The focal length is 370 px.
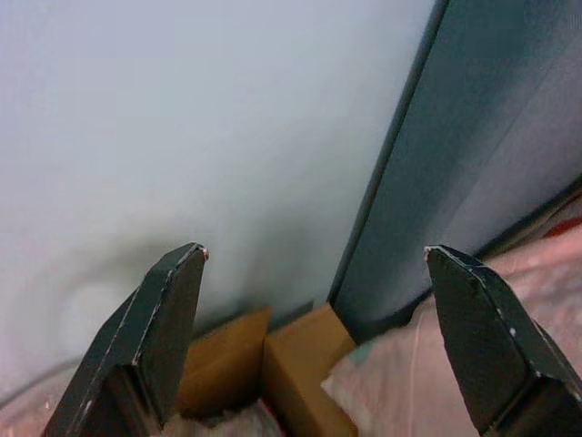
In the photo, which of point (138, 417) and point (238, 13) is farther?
point (238, 13)

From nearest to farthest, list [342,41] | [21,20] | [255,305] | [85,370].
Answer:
[85,370] < [21,20] < [342,41] < [255,305]

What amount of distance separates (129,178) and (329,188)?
19.6 centimetres

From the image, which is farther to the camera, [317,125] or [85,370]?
[317,125]

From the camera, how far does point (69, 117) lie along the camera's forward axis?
0.207 meters

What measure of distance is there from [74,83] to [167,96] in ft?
0.164

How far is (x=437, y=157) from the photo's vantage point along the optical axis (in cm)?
35.3

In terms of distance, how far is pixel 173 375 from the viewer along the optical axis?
85 millimetres

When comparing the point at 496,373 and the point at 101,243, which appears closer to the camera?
the point at 496,373

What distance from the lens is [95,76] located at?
0.655 feet

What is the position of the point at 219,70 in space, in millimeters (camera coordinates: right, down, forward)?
(-47, -92, 232)

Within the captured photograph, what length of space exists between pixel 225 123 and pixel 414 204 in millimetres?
232

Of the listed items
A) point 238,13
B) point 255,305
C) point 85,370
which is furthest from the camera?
point 255,305

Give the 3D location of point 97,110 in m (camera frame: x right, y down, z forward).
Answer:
(-0.113, -0.062, 0.212)

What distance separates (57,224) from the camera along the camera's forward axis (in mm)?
244

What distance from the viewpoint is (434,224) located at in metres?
0.388

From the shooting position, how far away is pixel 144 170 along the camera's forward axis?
0.250m

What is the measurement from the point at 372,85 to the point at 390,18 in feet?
0.172

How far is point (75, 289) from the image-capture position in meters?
0.285

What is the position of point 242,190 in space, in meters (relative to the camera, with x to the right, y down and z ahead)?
(-0.043, -0.023, 0.313)

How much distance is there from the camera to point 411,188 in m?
0.395

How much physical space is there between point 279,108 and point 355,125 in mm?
88

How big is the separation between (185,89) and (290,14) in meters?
0.081
